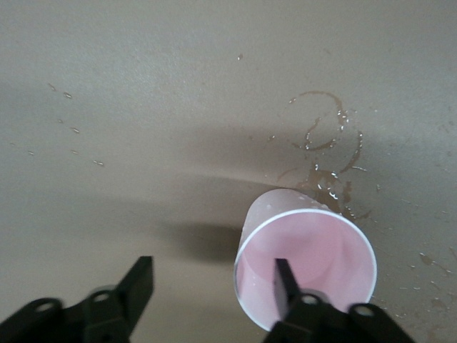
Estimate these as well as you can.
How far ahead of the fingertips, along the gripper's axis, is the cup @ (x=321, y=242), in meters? Depth-wise, along the approach, the cup @ (x=321, y=242) lies in front of the fingers by 0.053 meters.
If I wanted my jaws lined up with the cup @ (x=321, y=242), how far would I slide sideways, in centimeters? The arm's lateral step to align the jaws with the cup @ (x=321, y=242) is 8.2 centimeters to the right.
